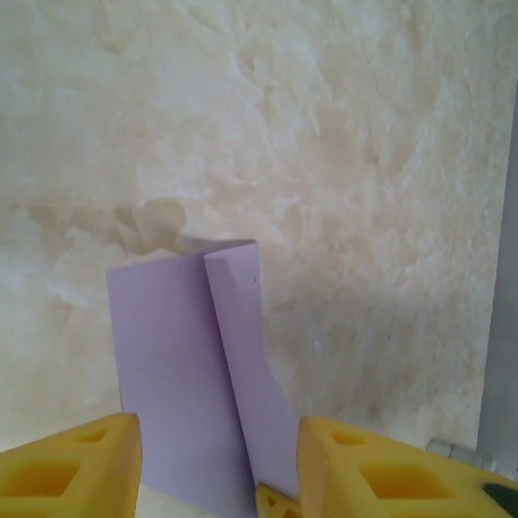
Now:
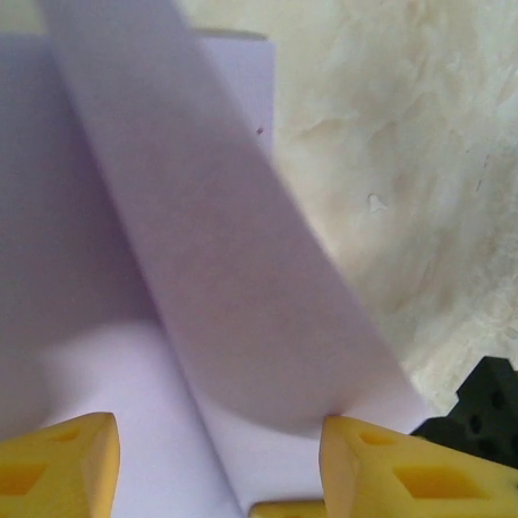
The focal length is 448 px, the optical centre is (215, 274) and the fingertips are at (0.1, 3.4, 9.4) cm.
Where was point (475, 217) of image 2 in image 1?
[390, 358]
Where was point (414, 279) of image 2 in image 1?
[347, 394]
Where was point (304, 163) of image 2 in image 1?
[277, 321]
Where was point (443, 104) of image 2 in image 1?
[356, 290]
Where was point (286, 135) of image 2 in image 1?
[268, 307]
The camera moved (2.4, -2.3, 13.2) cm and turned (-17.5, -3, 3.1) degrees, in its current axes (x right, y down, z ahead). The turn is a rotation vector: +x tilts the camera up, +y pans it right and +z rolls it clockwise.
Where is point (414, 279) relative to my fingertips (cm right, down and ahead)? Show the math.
Same point in image 1: (347, 394)
Lens distortion: small
Corrected for the turn = (347, 394) rotated by (17.5, 3, -3.1) degrees = (371, 247)
Disparity in x = 371 - 414 = -43 px
Pixels from centre = 371 - 215 = 156 px
Depth = (focal length × move right - pixels from centre × move ahead) / disparity = (448 × 2.4 - 156 × 13.2) / (-43) = (1075.2 - 2059.2) / (-43) = -984 / (-43) = 22.9 cm
Right of the camera = (x - centre x) × depth / focal length = (414 - 215) × 22.9 / 448 = 10.2 cm
Down from the camera = (y - centre y) × depth / focal length = (279 - 274) × 22.9 / 448 = 0.3 cm
Offset = (right, down, depth) - fingertips = (10.2, 0.3, 22.9) - (0.1, 3.4, 9.4) = (10.1, -3.1, 13.5) cm
Between the fingers? no
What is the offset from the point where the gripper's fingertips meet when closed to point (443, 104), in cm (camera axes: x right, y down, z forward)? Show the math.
Same point in image 1: (356, 290)
Lens distortion: small
Corrected for the turn = (356, 290) rotated by (17.5, 3, -3.1) degrees = (385, 140)
Disparity in x = 385 - 443 = -58 px
Pixels from centre = 385 - 215 = 170 px
Depth = (focal length × move right - pixels from centre × move ahead) / disparity = (448 × 2.4 - 170 × 13.2) / (-58) = (1075.2 - 2244) / (-58) = -1168.8 / (-58) = 20.2 cm
Right of the camera ≈ 10.4 cm
Down from the camera ≈ -7.8 cm
Offset = (right, down, depth) - fingertips = (10.4, -7.8, 20.2) - (0.1, 3.4, 9.4) = (10.3, -11.2, 10.8) cm
Between the fingers? no
